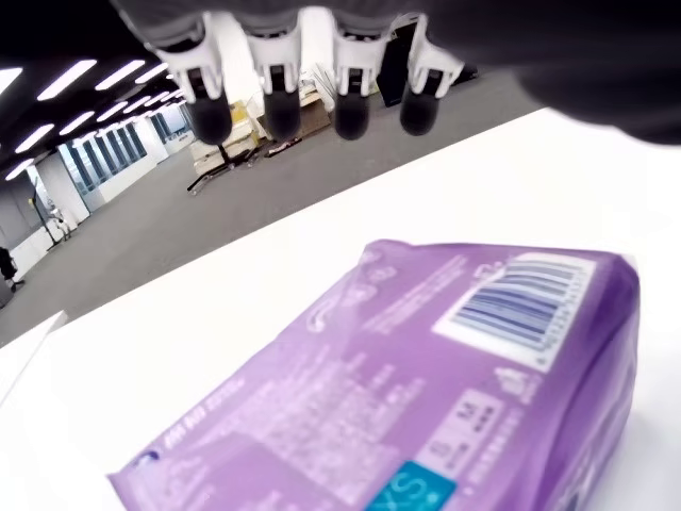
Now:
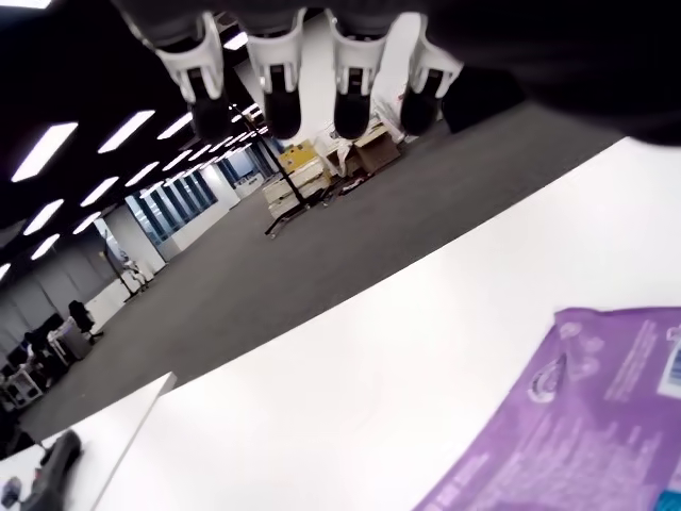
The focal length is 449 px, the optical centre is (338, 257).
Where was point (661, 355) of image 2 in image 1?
[456, 291]
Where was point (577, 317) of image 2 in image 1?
[383, 248]
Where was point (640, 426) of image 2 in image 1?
[394, 366]
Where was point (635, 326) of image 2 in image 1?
[443, 260]
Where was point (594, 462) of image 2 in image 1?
[322, 399]
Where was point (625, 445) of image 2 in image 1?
[367, 385]
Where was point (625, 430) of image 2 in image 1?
[373, 367]
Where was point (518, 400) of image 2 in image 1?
[296, 330]
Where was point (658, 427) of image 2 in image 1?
[419, 372]
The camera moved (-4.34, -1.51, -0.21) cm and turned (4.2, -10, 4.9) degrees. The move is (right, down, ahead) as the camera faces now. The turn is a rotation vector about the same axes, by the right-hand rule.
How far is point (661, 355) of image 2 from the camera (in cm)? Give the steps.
Match in image 1: (456, 291)
Lens distortion: too large to triangulate
Depth by eye ≈ 8.8 cm
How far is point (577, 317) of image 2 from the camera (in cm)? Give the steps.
Match in image 1: (383, 248)
Lens distortion: too large to triangulate
Depth by eye ≈ 12.8 cm
